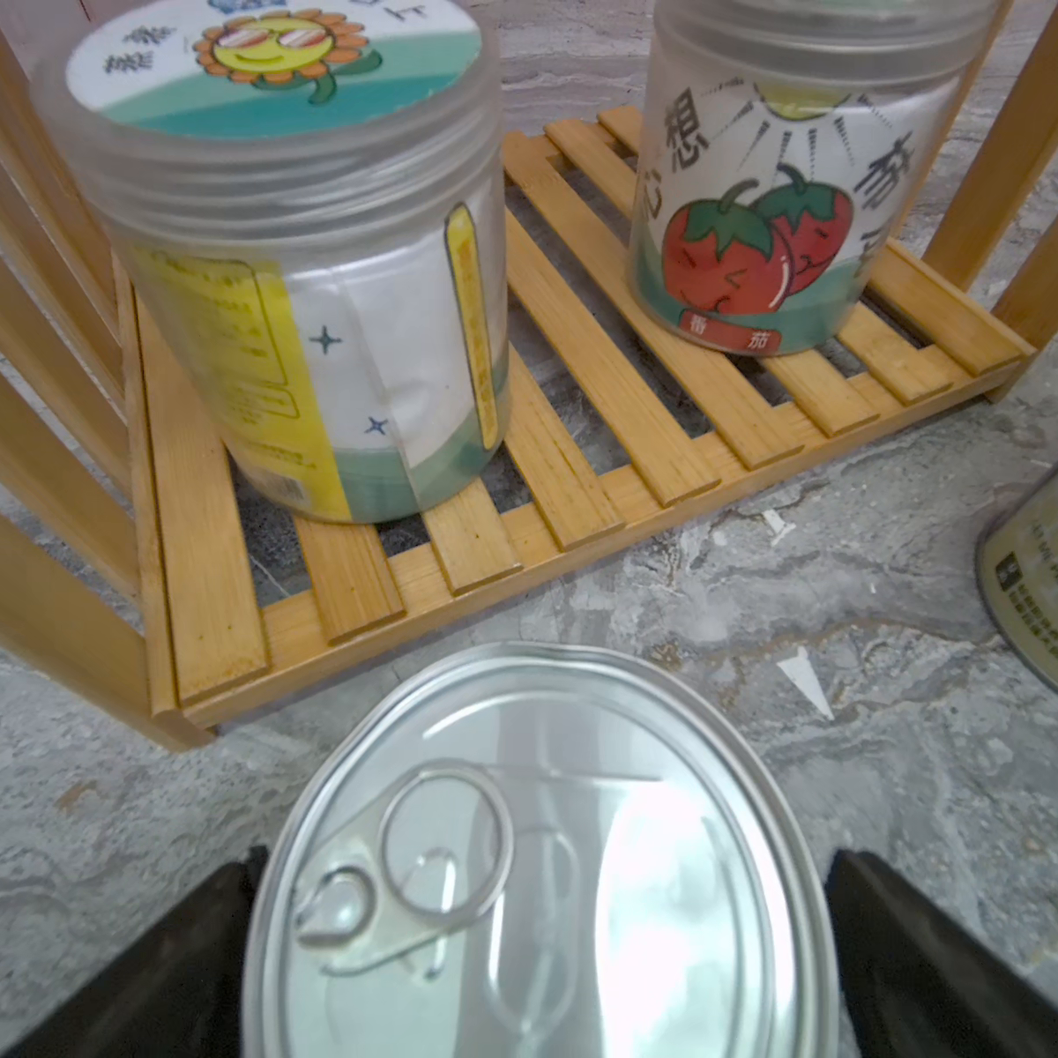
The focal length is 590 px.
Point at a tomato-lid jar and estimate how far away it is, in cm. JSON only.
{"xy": [794, 93], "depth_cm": 13.6}
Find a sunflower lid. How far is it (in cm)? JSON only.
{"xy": [189, 68], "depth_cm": 10.3}
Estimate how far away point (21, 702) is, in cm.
15.2
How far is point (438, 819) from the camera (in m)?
0.082
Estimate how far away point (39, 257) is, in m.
0.158
